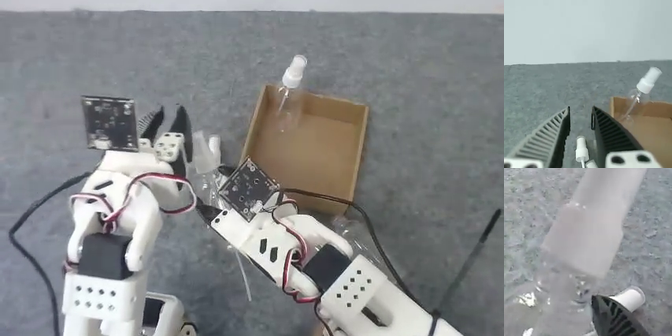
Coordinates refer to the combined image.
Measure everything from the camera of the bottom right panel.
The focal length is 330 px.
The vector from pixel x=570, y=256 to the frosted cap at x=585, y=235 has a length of 1 cm.
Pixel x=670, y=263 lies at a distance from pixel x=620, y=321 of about 27 cm.
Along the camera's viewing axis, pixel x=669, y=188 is 46 cm out.
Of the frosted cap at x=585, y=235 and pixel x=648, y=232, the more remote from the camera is pixel x=648, y=232.
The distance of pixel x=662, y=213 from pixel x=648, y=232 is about 4 cm.
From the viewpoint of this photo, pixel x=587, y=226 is 12 cm away.
